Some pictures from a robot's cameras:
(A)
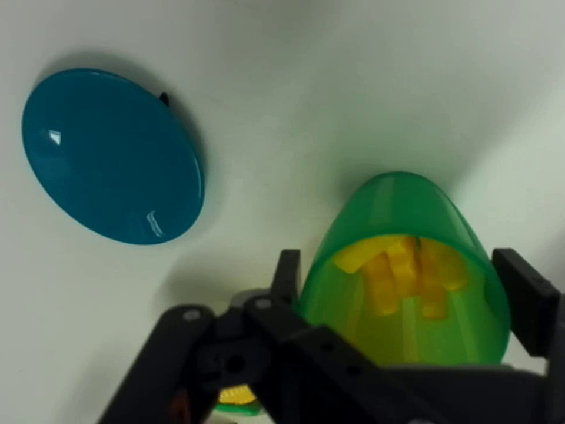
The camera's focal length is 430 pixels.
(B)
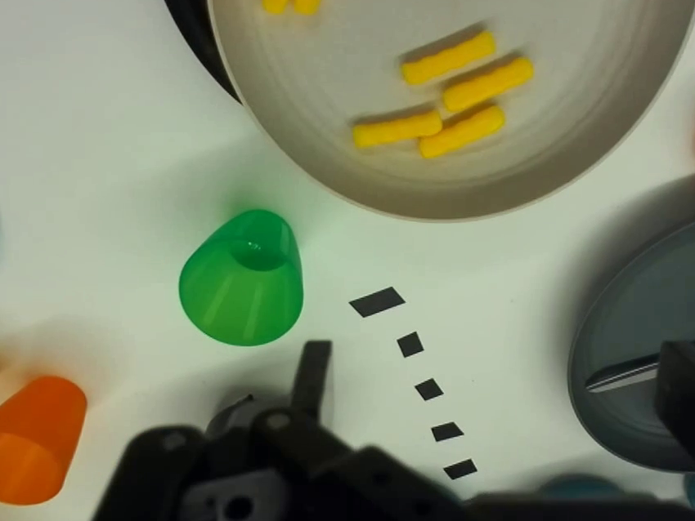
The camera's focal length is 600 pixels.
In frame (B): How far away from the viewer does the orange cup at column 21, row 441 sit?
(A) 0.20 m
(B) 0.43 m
(B)
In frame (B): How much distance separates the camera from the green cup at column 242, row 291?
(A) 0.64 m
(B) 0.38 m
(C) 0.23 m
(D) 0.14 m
(B)
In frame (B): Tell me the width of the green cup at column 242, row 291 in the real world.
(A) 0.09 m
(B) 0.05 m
(A)
